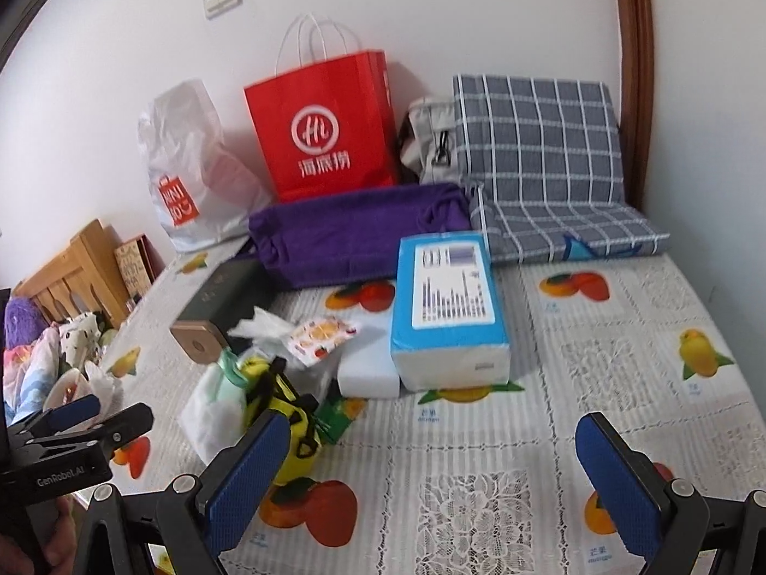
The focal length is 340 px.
If the blue tissue pack were picked up and set down at the yellow pouch, it would have traveled across the image to the left.
In image terms, the vertical direction the yellow pouch must move to reach the blue tissue pack is up.
For the blue tissue pack near (448, 305) to end up where the white foam block near (368, 368) is, the camera-frame move is 6.4cm left, 5.1cm down and 0.6cm back.
